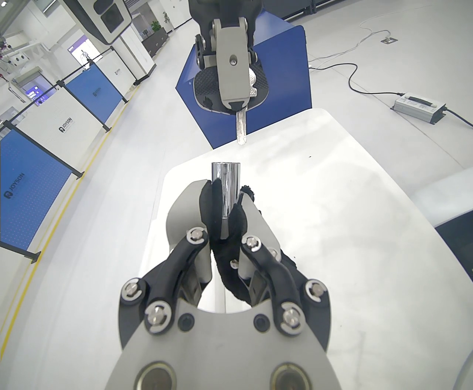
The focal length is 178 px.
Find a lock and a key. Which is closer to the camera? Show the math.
Lock: pixel (225, 173), depth ≈ 11.7 cm
Key: pixel (241, 127), depth ≈ 14.1 cm
Depths: 11.7 < 14.1
Closer to the camera: lock
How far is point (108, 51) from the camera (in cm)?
446.3
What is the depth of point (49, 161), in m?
2.53
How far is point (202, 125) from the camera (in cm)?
66.6
